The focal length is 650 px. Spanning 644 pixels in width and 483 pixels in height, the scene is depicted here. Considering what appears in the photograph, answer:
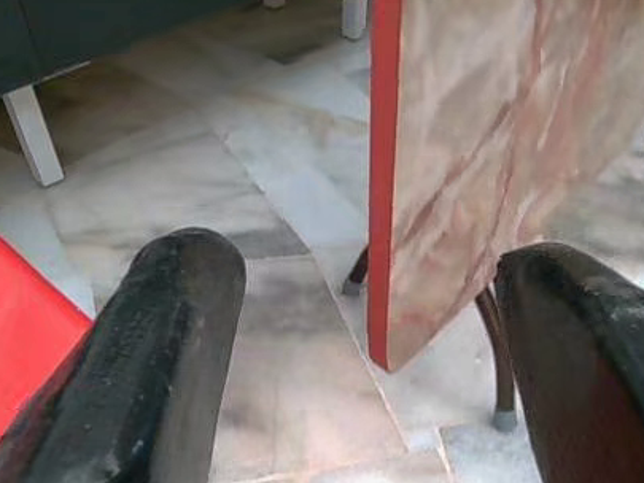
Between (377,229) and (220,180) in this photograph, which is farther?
(220,180)

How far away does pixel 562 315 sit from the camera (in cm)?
7.6

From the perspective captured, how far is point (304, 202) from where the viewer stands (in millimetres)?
1008

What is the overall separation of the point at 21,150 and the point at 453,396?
818mm

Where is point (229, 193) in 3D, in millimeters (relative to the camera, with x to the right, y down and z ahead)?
(-145, -76, 1021)

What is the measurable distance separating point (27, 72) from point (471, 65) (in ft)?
2.196

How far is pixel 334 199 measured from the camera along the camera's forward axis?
1016 mm

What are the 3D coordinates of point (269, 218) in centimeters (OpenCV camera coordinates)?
(-7.9, -3.5, 98.0)

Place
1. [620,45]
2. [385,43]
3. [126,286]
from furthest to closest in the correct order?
[620,45], [385,43], [126,286]

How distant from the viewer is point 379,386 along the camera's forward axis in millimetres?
771

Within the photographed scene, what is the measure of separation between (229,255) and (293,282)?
79.8cm

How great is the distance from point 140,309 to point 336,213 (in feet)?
3.032

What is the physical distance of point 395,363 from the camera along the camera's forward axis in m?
0.493

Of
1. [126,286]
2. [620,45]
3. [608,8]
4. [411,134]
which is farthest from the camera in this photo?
[620,45]

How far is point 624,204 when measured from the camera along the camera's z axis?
3.346 ft

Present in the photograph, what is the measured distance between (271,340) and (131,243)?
10.71 inches

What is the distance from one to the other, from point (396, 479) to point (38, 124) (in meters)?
0.722

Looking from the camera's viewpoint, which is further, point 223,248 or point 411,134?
point 411,134

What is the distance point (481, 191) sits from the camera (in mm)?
464

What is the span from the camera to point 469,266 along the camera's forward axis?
51.4 cm

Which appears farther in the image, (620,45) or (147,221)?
(147,221)

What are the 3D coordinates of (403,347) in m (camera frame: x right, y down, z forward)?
(0.062, 0.081, 0.489)

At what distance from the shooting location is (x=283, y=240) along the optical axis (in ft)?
3.106
